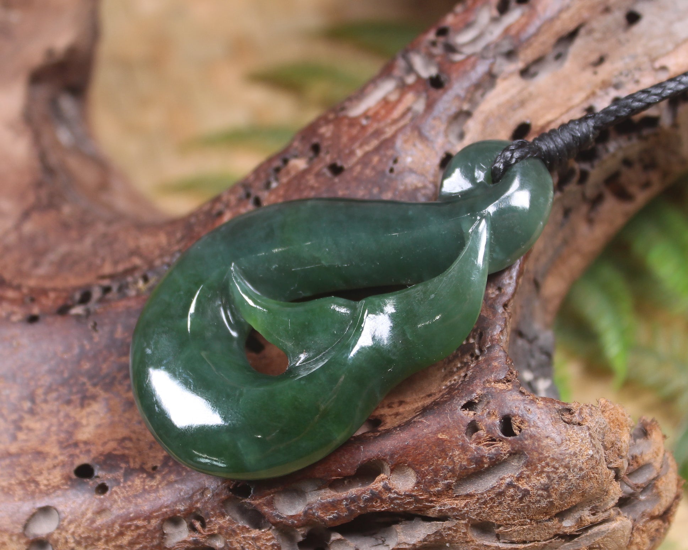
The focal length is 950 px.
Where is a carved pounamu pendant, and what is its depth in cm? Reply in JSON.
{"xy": [323, 330], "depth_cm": 9.6}
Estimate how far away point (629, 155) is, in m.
0.12
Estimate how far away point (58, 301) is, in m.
0.12
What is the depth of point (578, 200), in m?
0.12
